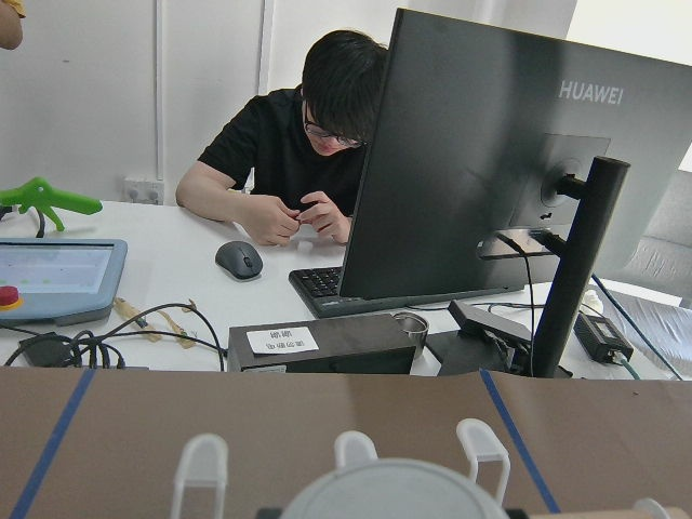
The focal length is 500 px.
farthest of the point at (411, 27) and the point at (300, 17) ... the point at (300, 17)
farther from camera (the point at (433, 135) vs the point at (159, 62)) ... the point at (159, 62)
direct distance the point at (159, 62)–the point at (411, 27) ... 1.91 m
estimated depth of the point at (45, 82) ... 2.05 m
